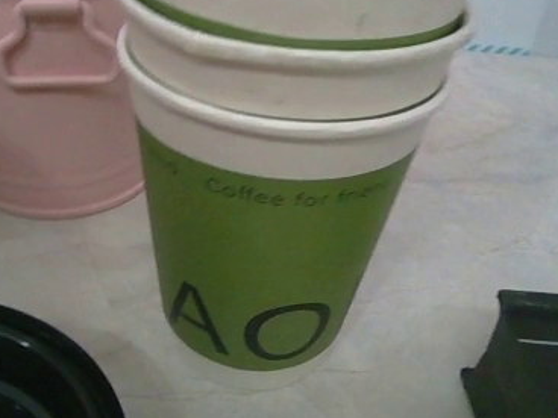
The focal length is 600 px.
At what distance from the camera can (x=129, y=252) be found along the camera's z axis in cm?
25.0

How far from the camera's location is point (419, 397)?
0.681 feet

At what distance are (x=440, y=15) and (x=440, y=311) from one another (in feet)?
0.48

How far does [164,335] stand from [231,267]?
0.07 m

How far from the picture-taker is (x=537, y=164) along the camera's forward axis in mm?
345

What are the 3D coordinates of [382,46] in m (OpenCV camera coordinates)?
(0.021, -0.033, 0.120)

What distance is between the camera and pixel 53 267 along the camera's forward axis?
0.778 ft

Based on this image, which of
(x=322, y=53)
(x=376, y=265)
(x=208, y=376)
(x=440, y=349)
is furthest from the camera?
(x=376, y=265)

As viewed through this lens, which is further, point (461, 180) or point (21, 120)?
point (461, 180)

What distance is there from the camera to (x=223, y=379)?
0.650 ft

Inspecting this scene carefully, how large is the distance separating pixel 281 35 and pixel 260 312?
8.5 cm

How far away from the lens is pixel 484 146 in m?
0.35

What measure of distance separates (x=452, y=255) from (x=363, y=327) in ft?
0.22

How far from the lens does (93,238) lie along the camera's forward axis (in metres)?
0.25

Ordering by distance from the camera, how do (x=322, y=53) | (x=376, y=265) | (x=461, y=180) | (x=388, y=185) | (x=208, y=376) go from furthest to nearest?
1. (x=461, y=180)
2. (x=376, y=265)
3. (x=208, y=376)
4. (x=388, y=185)
5. (x=322, y=53)

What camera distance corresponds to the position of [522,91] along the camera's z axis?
16.67 inches

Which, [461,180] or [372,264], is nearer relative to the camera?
[372,264]

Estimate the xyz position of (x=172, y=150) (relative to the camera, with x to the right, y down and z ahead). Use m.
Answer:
(-0.026, -0.014, 0.142)

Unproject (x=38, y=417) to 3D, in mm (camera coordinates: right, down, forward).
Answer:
(-63, 55, 154)

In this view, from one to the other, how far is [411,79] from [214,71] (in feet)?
0.14

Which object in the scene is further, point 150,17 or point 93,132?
point 93,132

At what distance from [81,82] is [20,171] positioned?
0.05 m

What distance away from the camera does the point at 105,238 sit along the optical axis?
254 millimetres
